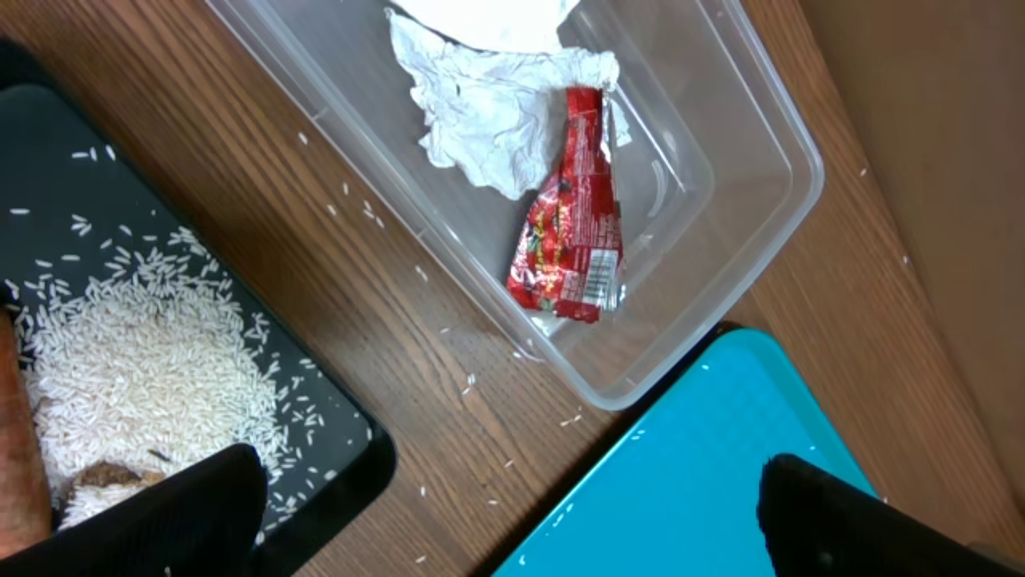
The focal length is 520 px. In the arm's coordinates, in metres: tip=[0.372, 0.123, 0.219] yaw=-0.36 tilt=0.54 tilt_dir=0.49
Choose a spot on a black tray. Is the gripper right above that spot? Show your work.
Black tray: at (58, 185)
Spot straight below the gripper: (370, 325)
Error right in the picture ≈ -0.144 m
Error up in the picture ≈ 0.073 m
Picture right, in the arm's axes = (cos(yaw), sin(yaw)) = (cos(-0.36), sin(-0.36)) = (0.936, -0.352)
Picture up, in the arm's axes = (-sin(yaw), cos(yaw)) = (0.352, 0.936)
Move = error right · picture right + error up · picture up = -0.144 · (0.936, -0.352) + 0.073 · (0.352, 0.936) = (-0.109, 0.119) m
New position = tip + move = (0.372, 0.123) + (-0.109, 0.119) = (0.263, 0.242) m
Length of the move = √((-0.109)² + 0.119²) = 0.161 m
Lined up (within 0.02 m)? 0.161 ≥ 0.02, so no
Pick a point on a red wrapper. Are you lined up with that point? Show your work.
Red wrapper: at (567, 258)
Spot straight below the gripper: (370, 325)
Error right in the picture ≈ 0.112 m
Error up in the picture ≈ 0.040 m
Picture right, in the arm's axes = (cos(yaw), sin(yaw)) = (cos(-0.36), sin(-0.36)) = (0.936, -0.352)
Picture up, in the arm's axes = (-sin(yaw), cos(yaw)) = (0.352, 0.936)
Move = error right · picture right + error up · picture up = 0.112 · (0.936, -0.352) + 0.040 · (0.352, 0.936) = (0.119, -0.002) m
New position = tip + move = (0.372, 0.123) + (0.119, -0.002) = (0.491, 0.121) m
Length of the move = √(0.119² + (-0.002)²) = 0.119 m
Lined up (within 0.02 m)? 0.119 ≥ 0.02, so no
